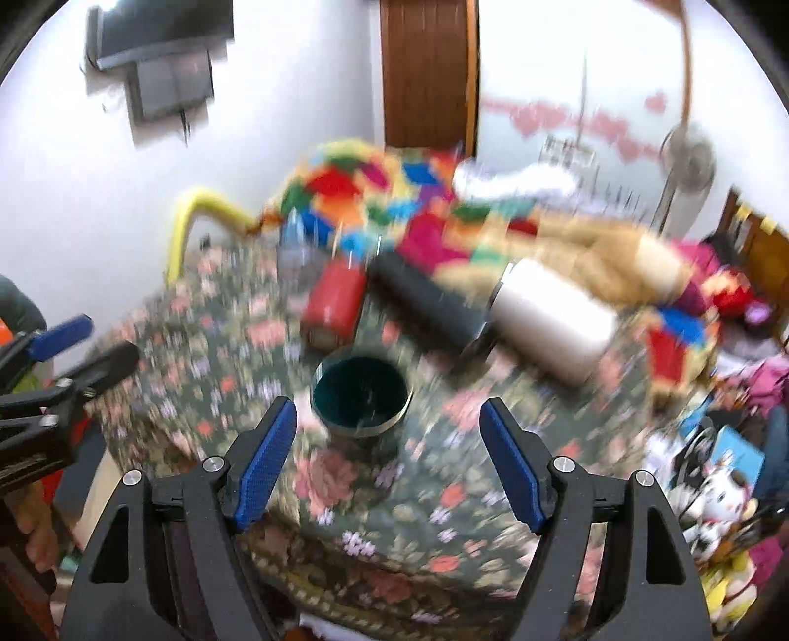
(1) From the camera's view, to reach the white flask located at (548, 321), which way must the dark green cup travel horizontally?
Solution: Right.
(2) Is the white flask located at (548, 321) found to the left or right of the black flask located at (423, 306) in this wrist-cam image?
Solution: Right.
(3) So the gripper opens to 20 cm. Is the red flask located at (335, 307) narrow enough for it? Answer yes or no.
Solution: Yes.
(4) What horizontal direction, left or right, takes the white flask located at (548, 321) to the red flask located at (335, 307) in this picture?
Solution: Left.
